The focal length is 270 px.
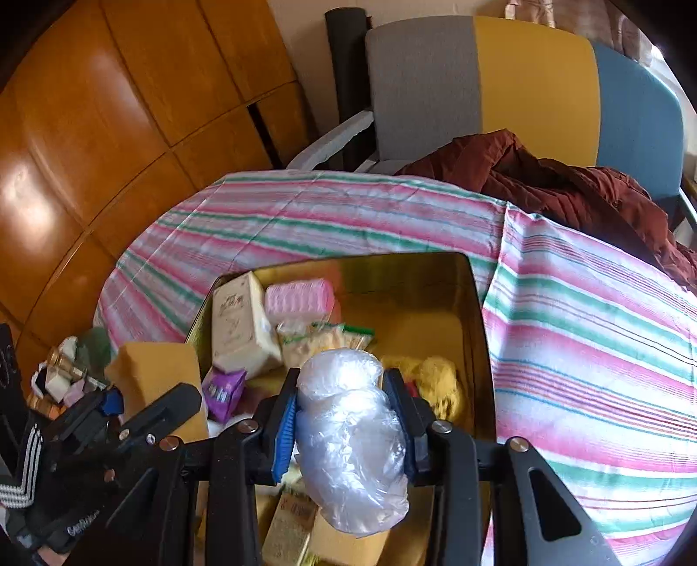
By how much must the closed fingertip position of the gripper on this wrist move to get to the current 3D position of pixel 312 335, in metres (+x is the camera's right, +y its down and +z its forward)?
(-0.027, -0.010, 0.096)

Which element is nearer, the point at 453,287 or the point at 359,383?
the point at 359,383

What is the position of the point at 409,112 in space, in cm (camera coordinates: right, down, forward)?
(21.6, -61.5, 68.2)

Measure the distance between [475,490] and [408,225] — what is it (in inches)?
12.49

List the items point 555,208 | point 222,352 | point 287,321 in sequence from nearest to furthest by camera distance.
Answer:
1. point 222,352
2. point 287,321
3. point 555,208

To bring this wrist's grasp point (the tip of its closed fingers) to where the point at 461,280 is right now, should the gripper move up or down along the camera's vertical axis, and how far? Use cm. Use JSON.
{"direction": "up", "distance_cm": 5.8}

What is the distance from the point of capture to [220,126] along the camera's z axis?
77.5cm

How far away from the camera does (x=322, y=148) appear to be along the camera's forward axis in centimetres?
62.7

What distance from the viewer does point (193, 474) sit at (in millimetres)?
61

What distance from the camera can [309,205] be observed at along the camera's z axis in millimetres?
419

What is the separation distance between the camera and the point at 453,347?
21.8cm

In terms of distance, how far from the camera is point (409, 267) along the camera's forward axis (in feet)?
0.783

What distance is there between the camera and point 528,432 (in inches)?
6.12

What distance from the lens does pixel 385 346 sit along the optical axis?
0.238 meters

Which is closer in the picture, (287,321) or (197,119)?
(287,321)

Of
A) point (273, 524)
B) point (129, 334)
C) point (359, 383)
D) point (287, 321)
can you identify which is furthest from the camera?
point (129, 334)

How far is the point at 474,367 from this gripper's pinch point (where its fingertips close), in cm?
11.6

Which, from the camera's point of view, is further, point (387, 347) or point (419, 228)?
point (419, 228)

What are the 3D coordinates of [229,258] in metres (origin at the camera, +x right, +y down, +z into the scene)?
(-0.181, -0.074, 0.400)

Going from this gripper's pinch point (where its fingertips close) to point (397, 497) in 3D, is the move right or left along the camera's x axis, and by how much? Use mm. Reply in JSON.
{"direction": "right", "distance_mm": 18}

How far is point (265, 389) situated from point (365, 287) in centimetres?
14.3

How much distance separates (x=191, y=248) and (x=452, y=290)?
476 mm

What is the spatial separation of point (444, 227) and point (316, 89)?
120.5 centimetres

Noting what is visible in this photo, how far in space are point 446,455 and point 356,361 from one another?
56 mm

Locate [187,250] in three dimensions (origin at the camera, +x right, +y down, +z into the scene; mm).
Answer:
(-313, -109, 471)

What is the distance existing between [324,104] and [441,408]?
55.11 inches

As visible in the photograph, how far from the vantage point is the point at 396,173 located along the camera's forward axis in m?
0.473
